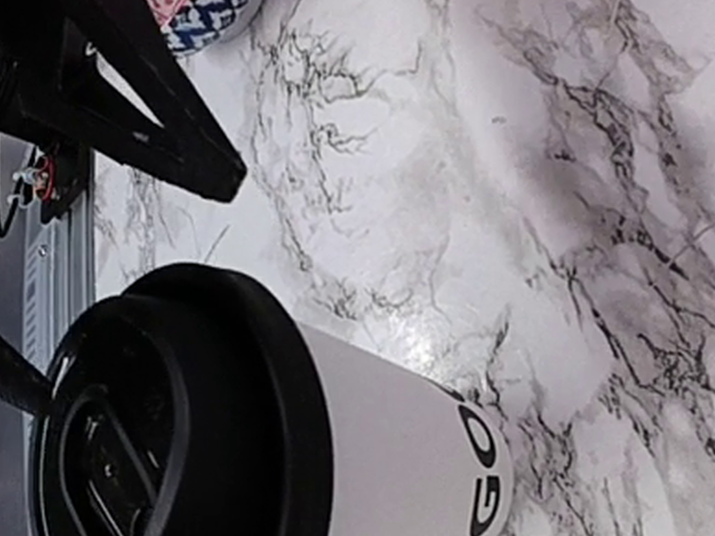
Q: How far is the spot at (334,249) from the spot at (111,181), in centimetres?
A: 23.3
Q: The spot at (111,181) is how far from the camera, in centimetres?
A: 41.9
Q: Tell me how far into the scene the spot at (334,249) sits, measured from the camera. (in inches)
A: 10.3
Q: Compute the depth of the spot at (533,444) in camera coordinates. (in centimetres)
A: 18.4
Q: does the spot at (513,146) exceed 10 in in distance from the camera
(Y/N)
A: N
